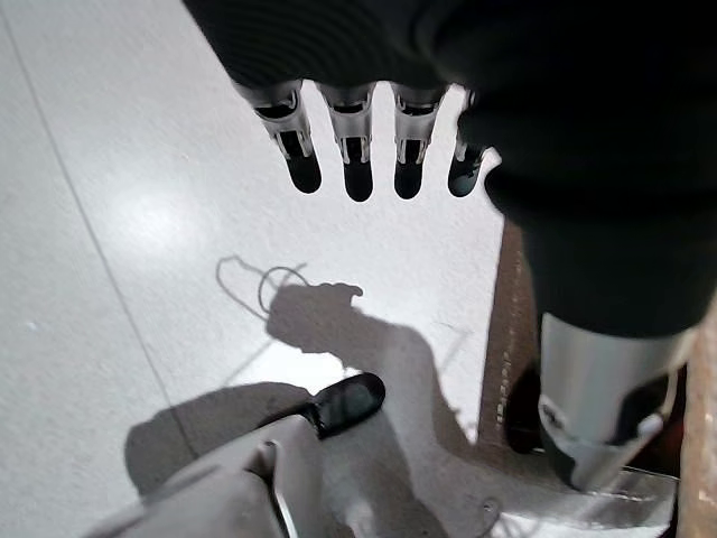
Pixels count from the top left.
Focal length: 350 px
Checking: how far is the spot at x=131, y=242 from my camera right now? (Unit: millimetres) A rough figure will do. 525
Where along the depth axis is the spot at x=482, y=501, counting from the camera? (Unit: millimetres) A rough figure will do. 530
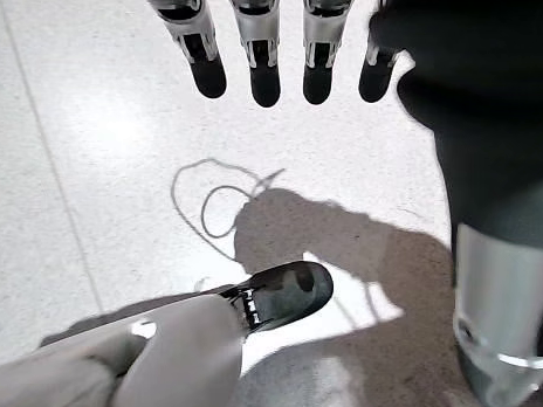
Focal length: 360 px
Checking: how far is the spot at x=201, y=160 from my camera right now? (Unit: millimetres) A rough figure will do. 499
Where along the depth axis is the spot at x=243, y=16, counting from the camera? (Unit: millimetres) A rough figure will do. 148
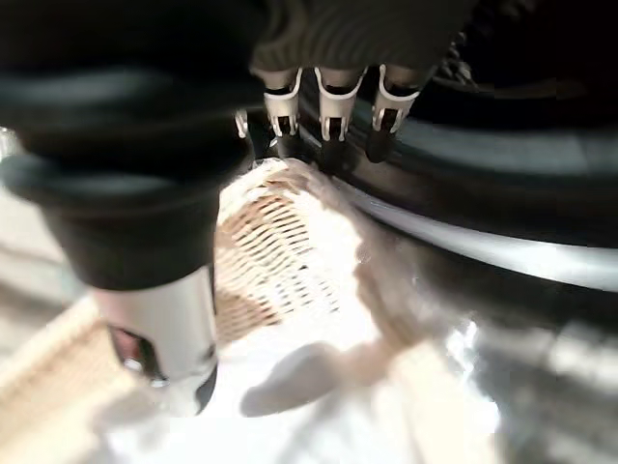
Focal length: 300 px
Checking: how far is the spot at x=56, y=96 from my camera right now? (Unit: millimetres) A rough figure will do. 42
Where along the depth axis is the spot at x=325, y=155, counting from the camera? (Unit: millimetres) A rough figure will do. 172
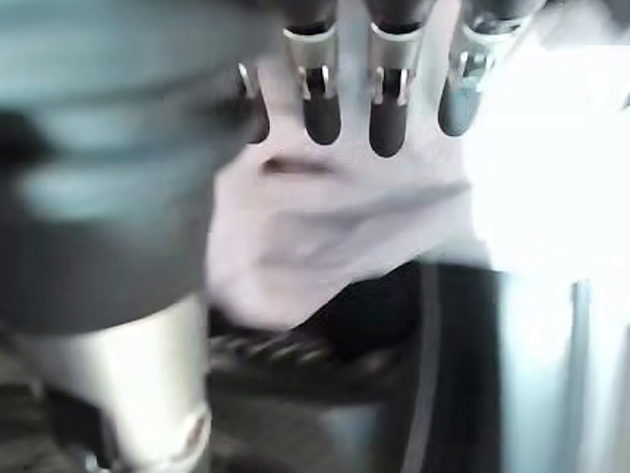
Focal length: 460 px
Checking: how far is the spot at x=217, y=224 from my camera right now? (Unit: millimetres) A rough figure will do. 206
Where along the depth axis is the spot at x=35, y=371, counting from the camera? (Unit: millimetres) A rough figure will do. 70
